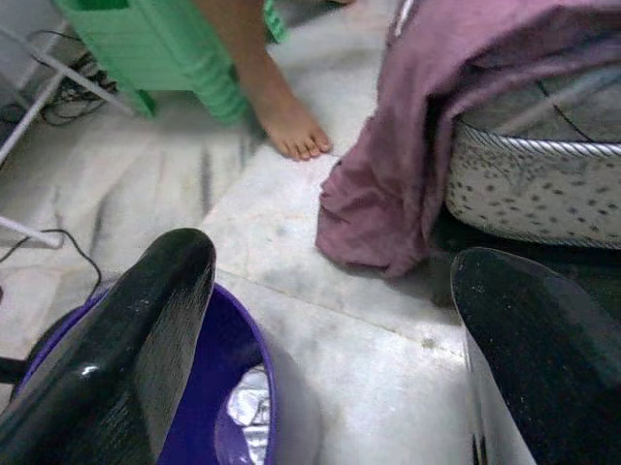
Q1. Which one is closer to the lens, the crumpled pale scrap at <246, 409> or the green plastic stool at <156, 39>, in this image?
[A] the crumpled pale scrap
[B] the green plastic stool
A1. [A]

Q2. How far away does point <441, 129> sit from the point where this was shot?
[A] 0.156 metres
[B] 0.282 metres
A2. [B]

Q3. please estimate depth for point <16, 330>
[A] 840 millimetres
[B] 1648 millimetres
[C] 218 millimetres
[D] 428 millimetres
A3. [A]

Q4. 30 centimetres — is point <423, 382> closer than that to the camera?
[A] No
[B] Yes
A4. [A]

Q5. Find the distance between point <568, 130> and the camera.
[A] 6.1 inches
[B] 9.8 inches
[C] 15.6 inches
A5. [B]

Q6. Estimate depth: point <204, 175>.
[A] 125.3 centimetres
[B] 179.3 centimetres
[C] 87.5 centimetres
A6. [C]

